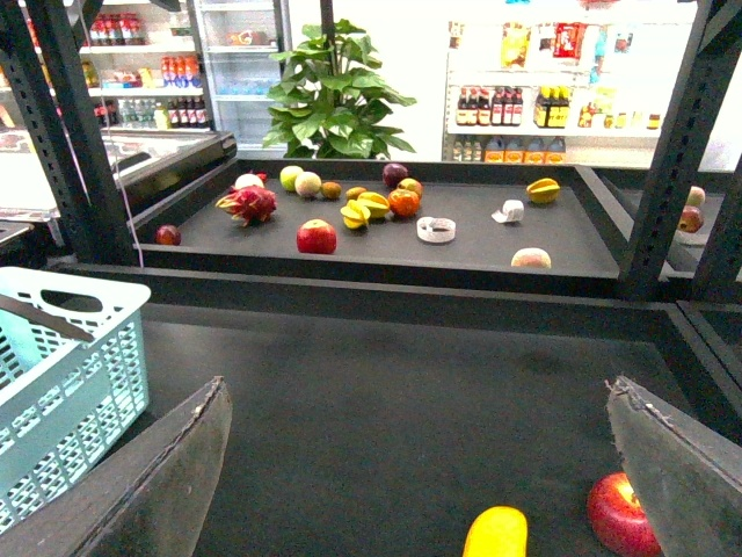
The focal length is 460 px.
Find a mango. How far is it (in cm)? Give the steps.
Position in the image: (497, 533)
Edges: (468, 530), (528, 530)
Apparent span = 528 − 468 = 60 px
Real span ≈ 6.0 cm
Distance from the camera = focal length × real span / apparent span = 460 × 6.0 / 60 = 46.0 cm
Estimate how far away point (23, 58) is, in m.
0.758
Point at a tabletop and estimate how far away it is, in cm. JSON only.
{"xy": [383, 419], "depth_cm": 65.5}
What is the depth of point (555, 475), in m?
0.571
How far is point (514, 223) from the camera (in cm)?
123.2
